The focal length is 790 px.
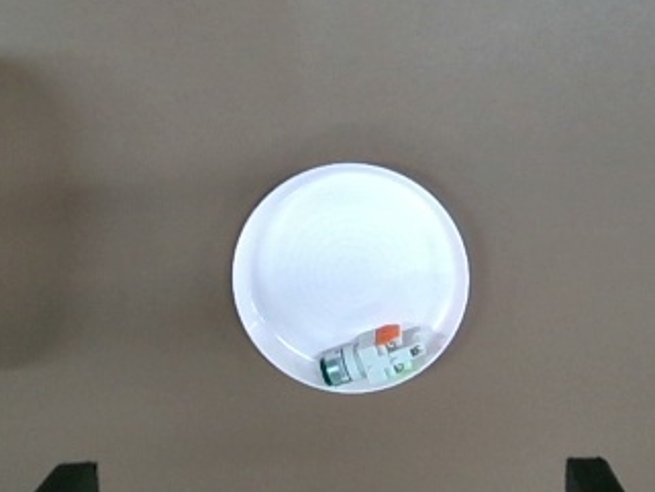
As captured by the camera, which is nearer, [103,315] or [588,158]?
[588,158]

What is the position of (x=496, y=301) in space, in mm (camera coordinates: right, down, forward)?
(136, 43, 628)

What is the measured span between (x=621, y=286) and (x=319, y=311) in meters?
0.241

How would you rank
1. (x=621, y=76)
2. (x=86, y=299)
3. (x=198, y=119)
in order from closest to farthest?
(x=621, y=76), (x=198, y=119), (x=86, y=299)

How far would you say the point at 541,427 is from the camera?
2.123 ft

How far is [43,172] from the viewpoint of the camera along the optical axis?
2.105ft

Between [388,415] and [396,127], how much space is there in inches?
9.29

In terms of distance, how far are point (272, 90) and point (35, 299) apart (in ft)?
0.852

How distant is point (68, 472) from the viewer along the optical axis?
15.7cm

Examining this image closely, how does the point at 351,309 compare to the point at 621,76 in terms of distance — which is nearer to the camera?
the point at 621,76

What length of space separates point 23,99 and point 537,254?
422 millimetres

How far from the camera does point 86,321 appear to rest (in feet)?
2.184

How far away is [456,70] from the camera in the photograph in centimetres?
59.1

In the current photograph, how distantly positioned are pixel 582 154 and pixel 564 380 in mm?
185

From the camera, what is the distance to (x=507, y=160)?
1.975 ft

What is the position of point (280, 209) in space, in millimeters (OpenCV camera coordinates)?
(-36, -29, 619)

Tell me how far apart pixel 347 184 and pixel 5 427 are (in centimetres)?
35.8

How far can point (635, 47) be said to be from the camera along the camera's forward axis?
1.880ft

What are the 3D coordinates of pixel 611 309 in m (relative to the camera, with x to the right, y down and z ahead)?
(0.226, 0.050, 0.620)

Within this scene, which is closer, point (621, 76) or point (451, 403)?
point (621, 76)

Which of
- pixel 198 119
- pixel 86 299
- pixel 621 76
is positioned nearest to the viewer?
pixel 621 76

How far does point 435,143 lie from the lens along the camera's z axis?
605mm

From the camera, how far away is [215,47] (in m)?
0.606
